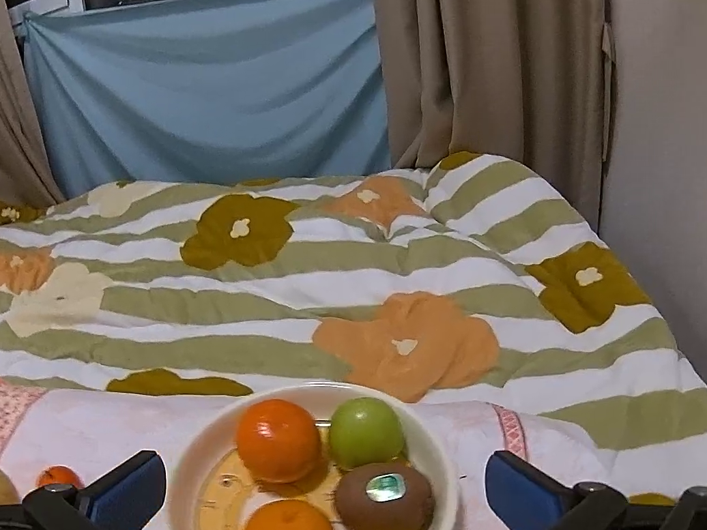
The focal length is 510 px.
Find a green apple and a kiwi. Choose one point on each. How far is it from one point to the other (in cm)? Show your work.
Green apple: at (367, 432), depth ≈ 34.2 cm
Kiwi: at (385, 502), depth ≈ 30.1 cm
Gap across the image ≈ 3.8 cm
Depth gap = 34.2 - 30.1 = 4.1 cm
Total distance = sqrt(gap across the image^2 + depth gap^2) = sqrt(3.8^2 + 4.1^2) = 5.6 cm
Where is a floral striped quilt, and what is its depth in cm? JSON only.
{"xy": [280, 297], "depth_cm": 88.7}
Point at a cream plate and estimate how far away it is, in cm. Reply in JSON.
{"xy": [441, 462], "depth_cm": 33.4}
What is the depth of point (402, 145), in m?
1.31
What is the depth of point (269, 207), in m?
1.06
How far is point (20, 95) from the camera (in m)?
1.28
